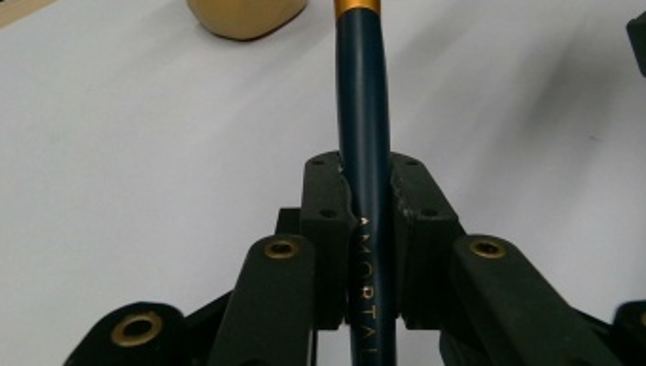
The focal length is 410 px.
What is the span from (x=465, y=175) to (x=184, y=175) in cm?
13.2

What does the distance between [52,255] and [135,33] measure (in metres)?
0.176

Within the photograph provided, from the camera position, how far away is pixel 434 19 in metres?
0.275

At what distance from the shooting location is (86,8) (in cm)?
31.6

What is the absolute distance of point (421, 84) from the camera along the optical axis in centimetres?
23.2

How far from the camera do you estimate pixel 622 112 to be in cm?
20.7

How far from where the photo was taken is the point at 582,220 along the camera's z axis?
0.168m

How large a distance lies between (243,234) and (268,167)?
0.124ft

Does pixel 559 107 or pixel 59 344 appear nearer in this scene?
pixel 59 344

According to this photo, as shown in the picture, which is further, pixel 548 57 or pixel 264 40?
pixel 264 40

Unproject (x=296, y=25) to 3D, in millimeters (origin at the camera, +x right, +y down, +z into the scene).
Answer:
(-18, -107, 280)

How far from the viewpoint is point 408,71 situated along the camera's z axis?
0.792 ft

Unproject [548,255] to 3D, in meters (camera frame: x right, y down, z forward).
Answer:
(0.089, 0.028, 0.159)

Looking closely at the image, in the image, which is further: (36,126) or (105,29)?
(105,29)

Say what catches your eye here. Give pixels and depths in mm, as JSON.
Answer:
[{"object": "single makeup brush", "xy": [364, 139], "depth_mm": 87}]

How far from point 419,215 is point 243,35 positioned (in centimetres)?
22.2

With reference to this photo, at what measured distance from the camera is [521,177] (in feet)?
0.606

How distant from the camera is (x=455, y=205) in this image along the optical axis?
0.177 meters
